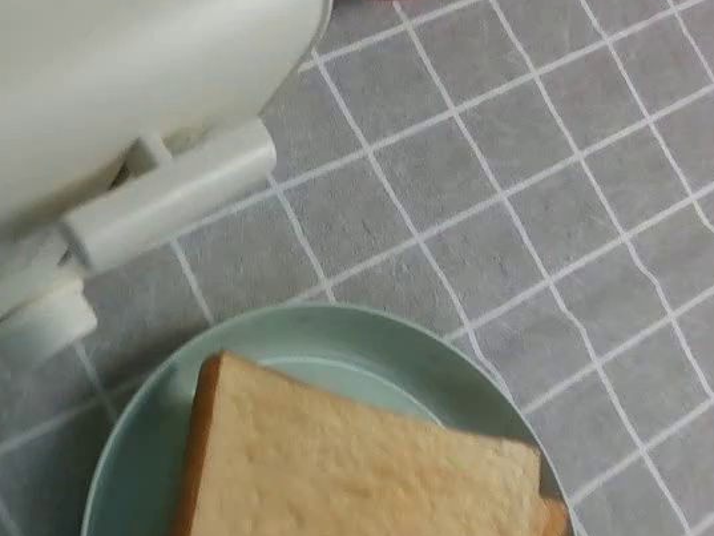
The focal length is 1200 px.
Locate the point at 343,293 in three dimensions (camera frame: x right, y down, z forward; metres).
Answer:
(-0.005, 0.009, 0.437)

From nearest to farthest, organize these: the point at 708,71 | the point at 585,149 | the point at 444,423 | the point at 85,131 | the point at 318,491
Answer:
the point at 85,131
the point at 318,491
the point at 444,423
the point at 585,149
the point at 708,71

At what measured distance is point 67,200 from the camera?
241 millimetres

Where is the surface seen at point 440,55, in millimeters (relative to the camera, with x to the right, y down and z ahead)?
(33, -85, 495)

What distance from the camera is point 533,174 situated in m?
0.50

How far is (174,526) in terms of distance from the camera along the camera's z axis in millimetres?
350

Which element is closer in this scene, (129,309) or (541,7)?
(129,309)

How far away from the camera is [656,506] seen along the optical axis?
48.7cm

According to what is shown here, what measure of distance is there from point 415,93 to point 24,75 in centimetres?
28.4

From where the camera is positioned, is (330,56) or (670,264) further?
(670,264)

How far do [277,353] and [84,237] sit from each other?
0.611ft

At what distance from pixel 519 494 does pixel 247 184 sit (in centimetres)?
18.9

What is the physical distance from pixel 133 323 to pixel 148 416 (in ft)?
0.11

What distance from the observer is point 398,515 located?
1.237 feet

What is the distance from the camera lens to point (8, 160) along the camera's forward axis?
0.704 ft

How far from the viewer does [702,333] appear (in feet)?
1.73

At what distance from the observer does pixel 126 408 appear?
360mm

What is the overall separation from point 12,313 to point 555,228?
25.7 cm

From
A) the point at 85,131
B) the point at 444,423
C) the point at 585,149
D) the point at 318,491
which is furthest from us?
the point at 585,149

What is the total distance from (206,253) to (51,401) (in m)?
0.08

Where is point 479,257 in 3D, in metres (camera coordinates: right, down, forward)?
(0.047, -0.004, 0.475)

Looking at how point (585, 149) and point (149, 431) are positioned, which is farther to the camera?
point (585, 149)

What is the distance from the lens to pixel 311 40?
0.26m
